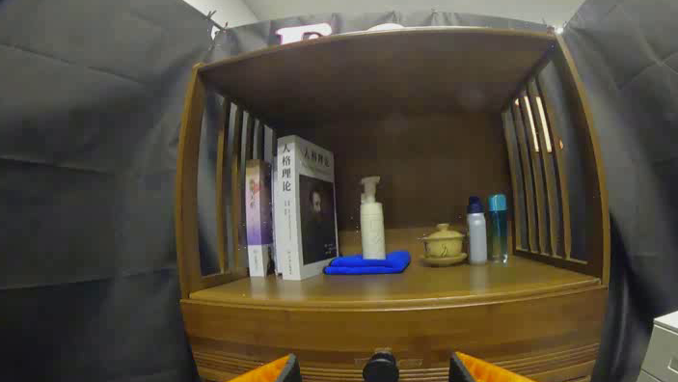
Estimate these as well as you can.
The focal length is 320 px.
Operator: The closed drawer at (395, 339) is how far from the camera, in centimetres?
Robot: Roughly 29.8 cm
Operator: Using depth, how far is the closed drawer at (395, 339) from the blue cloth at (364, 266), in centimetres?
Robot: Roughly 22.6 cm
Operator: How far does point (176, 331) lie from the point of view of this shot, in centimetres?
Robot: Roughly 83.3 cm
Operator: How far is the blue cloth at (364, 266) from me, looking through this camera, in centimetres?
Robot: Roughly 52.1 cm
